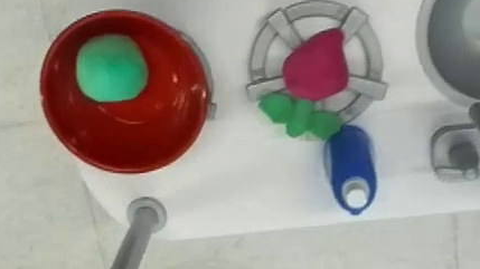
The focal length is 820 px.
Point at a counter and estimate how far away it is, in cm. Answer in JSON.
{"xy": [236, 192], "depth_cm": 86.8}
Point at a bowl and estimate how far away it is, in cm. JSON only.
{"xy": [158, 116], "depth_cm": 81.3}
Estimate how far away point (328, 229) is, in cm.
135.4
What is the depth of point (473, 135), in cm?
82.0
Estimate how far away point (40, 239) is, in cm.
142.6
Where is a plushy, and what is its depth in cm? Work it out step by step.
Pixel: (112, 68)
Opposite edges: (75, 71), (146, 66)
Span in pixels = √((146 - 75)² + (71 - 66)²) = 71 px
Actual span ≈ 6.6 cm
Distance from the camera = focal length × actual span / span in pixels = 820 × 6.6 / 71 = 76.2 cm
